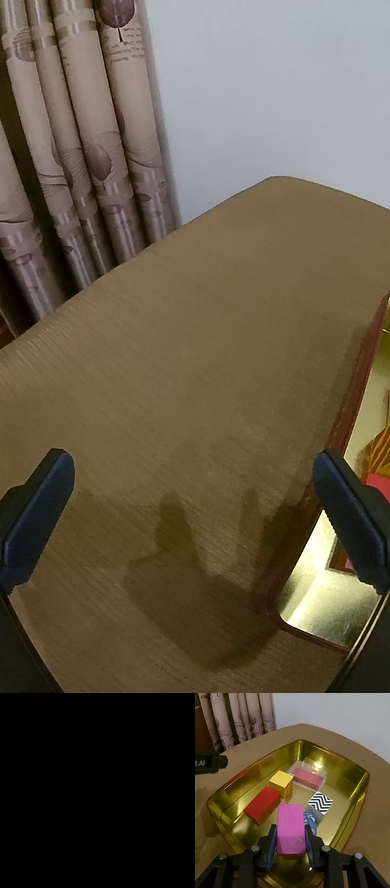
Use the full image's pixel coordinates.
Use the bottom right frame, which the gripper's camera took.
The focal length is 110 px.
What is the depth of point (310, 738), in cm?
34.7
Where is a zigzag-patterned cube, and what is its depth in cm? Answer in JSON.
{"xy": [320, 804], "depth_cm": 15.0}
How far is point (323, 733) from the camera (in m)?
0.383
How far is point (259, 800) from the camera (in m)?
0.175
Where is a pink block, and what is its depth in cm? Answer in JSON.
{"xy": [290, 828], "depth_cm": 11.1}
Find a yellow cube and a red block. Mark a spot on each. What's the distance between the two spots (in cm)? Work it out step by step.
Yellow cube: at (281, 783), depth ≈ 17.8 cm
Red block: at (261, 806), depth ≈ 16.9 cm
Offset in the image plane ≈ 4.7 cm
Depth offset = 17.8 - 16.9 = 0.9 cm
Distance = sqrt(offset in the image plane^2 + depth offset^2) = sqrt(4.7^2 + 0.9^2) = 4.8 cm
